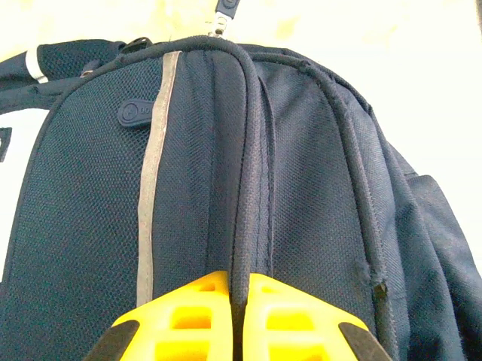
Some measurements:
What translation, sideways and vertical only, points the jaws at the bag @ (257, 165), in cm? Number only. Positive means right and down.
0.6, -3.5
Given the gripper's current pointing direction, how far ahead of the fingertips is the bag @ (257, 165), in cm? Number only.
1.8
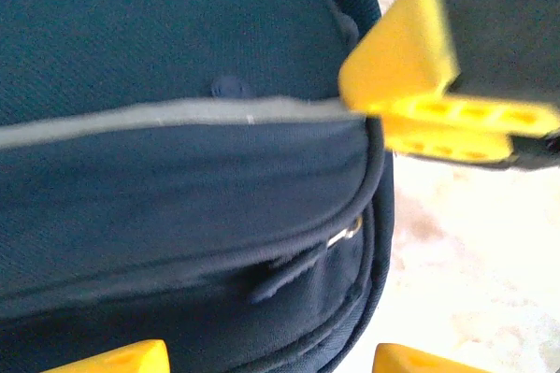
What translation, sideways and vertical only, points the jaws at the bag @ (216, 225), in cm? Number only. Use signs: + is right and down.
-1.8, -1.9
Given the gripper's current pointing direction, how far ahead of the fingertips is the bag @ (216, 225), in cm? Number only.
4.0
